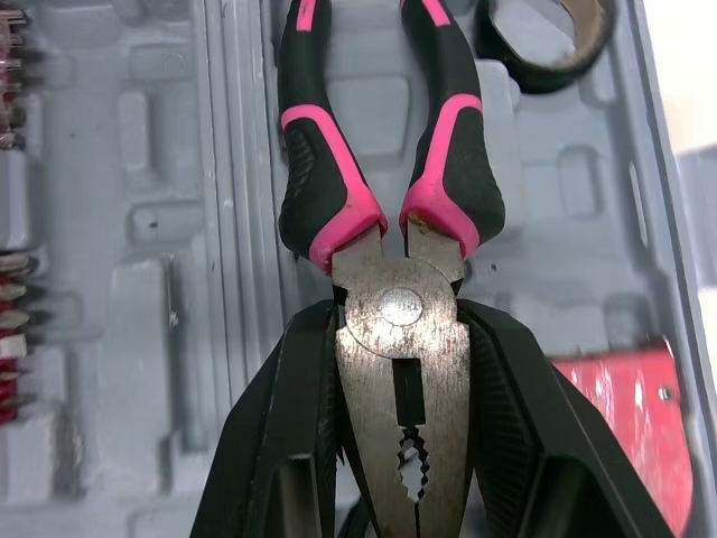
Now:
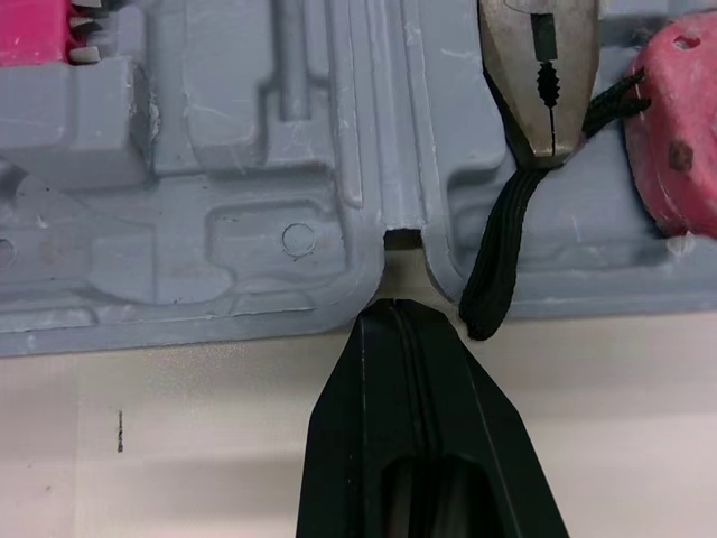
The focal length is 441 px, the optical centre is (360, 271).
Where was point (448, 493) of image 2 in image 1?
on the gripper
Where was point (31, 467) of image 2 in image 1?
out of view
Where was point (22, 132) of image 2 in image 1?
out of view
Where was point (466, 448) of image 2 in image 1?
on the gripper
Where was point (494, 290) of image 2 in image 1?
out of view
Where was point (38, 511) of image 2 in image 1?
out of view
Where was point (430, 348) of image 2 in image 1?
on the gripper
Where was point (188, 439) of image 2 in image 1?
out of view
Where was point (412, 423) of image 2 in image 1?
on the gripper
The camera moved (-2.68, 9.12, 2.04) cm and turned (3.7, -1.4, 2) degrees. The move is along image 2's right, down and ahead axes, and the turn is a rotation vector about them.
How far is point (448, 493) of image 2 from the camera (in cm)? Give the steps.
Match in image 1: it moves with the camera, so can't triangulate
Estimated depth ~ 5.9 cm
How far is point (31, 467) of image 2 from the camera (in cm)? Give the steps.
Match in image 1: out of view, so can't triangulate
Estimated depth ~ 9.8 cm
